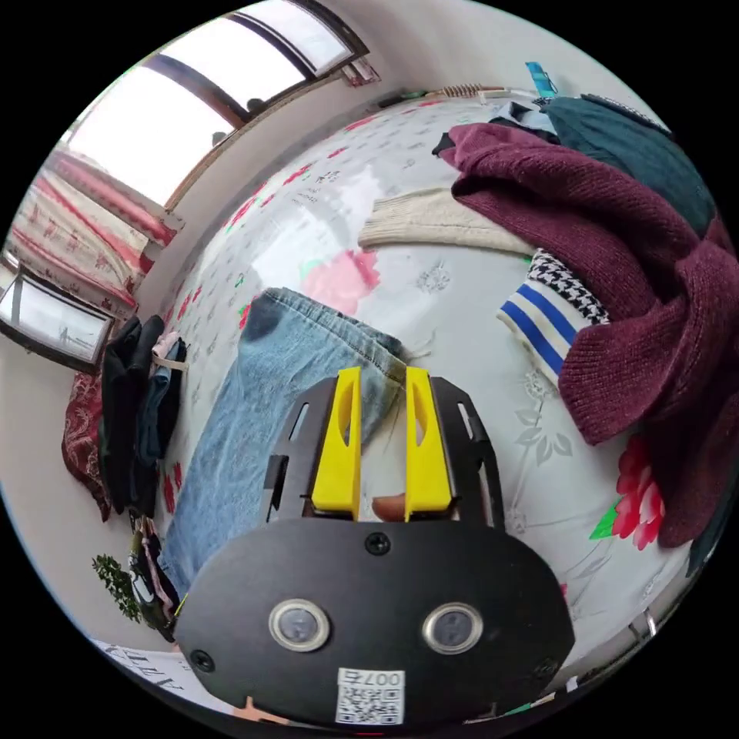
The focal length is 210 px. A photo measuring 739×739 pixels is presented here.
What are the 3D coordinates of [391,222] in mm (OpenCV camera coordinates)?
(27, -205, 246)

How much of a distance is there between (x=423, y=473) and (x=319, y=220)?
46.4 centimetres

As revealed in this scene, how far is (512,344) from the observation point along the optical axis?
0.157 metres

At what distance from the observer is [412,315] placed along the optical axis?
8.14 inches

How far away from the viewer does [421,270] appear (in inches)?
8.56

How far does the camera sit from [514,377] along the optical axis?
150mm

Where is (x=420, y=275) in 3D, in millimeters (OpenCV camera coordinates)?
(54, -108, 216)

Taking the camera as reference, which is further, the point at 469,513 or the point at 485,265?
the point at 485,265

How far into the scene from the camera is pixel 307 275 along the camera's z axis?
0.310 metres

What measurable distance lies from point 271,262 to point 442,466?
483 millimetres

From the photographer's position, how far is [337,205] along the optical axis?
0.349m

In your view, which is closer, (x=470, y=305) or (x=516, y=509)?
(x=516, y=509)

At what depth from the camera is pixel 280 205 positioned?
0.518 m

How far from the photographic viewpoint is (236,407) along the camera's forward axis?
0.300 m

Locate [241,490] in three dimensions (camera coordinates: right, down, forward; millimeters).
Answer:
(-188, 165, 253)

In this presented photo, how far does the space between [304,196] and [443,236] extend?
0.487 meters

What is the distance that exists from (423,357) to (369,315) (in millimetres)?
80

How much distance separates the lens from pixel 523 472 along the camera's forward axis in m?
0.127

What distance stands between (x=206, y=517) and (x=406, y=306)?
19.14 inches

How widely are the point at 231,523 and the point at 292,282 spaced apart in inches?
15.83

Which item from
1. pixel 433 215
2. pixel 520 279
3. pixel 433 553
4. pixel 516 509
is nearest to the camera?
pixel 433 553

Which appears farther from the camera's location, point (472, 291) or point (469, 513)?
point (472, 291)

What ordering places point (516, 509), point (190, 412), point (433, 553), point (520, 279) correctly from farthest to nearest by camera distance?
point (190, 412)
point (520, 279)
point (516, 509)
point (433, 553)
